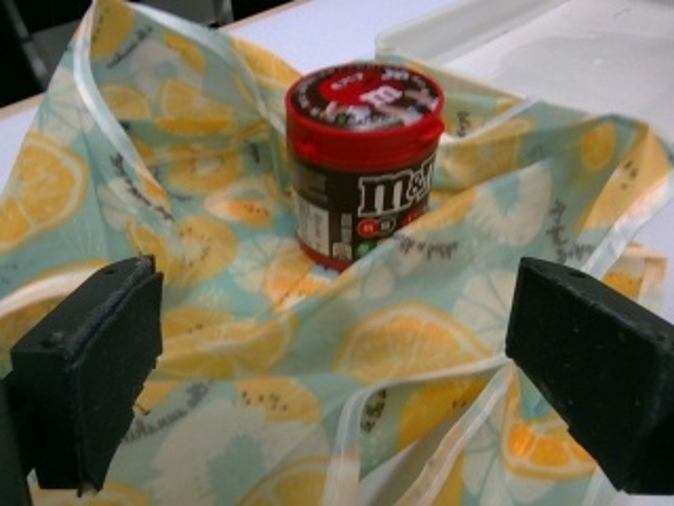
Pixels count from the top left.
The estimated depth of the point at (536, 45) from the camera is 40.4 cm.
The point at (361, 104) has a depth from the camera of 17.6 cm.
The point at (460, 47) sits 39.6 cm from the camera.
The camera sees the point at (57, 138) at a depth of 16.5 cm.
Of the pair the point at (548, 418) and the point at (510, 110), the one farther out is the point at (510, 110).
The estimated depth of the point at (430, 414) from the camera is 15.8 cm.
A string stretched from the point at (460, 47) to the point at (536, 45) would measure 6.6 cm.
